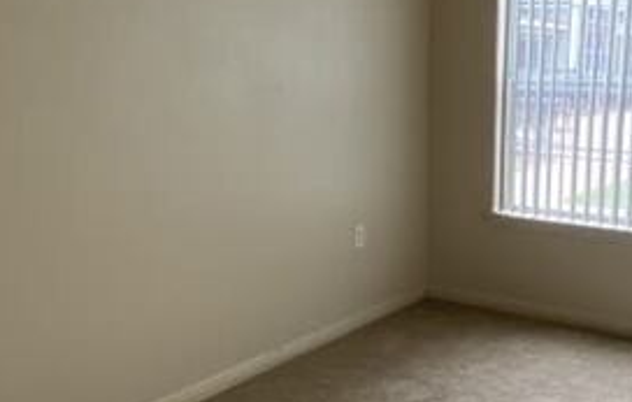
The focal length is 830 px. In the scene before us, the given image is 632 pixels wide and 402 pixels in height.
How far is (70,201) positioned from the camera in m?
2.87

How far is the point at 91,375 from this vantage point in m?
3.02

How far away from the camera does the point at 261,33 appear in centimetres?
342

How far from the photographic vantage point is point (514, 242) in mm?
4229

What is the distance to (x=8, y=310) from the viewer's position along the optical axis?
275 centimetres

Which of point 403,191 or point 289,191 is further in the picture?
point 403,191

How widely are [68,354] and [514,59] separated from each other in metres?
2.48

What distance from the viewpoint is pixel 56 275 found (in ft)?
9.41

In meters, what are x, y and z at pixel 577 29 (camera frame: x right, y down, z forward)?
(1.26, -0.84, 3.87)

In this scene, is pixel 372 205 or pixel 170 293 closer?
pixel 170 293

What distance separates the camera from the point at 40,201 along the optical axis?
279 cm

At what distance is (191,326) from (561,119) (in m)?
2.03

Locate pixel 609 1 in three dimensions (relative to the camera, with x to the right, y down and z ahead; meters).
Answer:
(1.38, -0.95, 3.74)

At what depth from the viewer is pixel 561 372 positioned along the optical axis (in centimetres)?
343

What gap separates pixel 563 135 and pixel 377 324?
1.34 metres

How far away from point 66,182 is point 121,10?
60cm

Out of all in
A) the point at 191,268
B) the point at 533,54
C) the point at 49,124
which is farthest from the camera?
the point at 533,54

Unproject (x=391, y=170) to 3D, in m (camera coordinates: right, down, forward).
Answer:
(0.40, -0.15, 4.22)

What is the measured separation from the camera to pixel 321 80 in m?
3.73

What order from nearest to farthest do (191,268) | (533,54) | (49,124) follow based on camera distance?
(49,124), (191,268), (533,54)

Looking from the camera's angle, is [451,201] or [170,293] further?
[451,201]

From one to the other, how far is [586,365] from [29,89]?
95.4 inches

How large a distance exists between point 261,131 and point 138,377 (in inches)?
42.0
